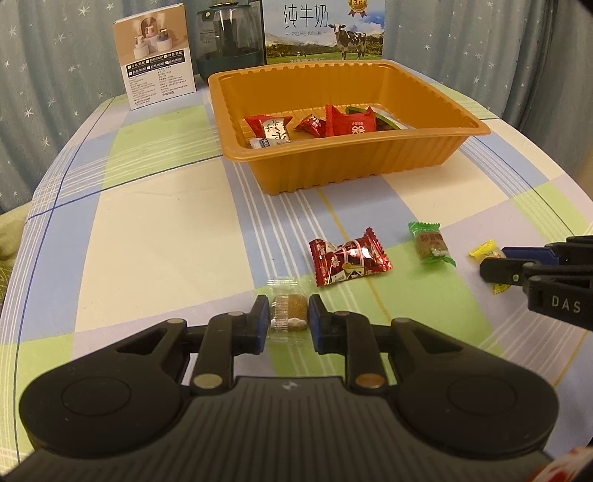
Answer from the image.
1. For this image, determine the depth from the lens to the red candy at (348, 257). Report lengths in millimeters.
179 millimetres
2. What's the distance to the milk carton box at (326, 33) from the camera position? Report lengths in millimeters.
447 millimetres
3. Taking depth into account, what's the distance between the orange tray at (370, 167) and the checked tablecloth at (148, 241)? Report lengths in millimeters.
209 millimetres
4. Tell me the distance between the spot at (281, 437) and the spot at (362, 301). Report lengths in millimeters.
141 millimetres
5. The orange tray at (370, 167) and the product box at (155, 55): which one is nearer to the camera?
the orange tray
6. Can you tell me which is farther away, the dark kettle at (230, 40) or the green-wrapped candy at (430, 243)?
the dark kettle
